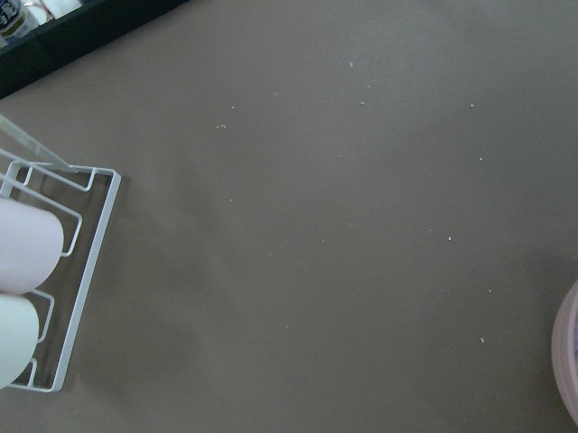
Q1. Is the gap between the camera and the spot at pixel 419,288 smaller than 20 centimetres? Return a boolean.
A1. False

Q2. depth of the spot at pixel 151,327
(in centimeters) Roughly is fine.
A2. 41 centimetres

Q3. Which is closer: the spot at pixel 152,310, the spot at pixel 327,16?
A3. The spot at pixel 152,310

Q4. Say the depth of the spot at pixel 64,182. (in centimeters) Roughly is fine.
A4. 48 centimetres

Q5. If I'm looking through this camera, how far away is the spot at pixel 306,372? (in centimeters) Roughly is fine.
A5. 39 centimetres

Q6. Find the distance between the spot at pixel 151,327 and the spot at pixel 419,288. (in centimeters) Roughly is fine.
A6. 26 centimetres

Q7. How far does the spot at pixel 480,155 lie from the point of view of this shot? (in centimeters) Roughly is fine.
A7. 44 centimetres

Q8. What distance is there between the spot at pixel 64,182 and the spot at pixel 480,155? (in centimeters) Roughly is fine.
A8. 46 centimetres

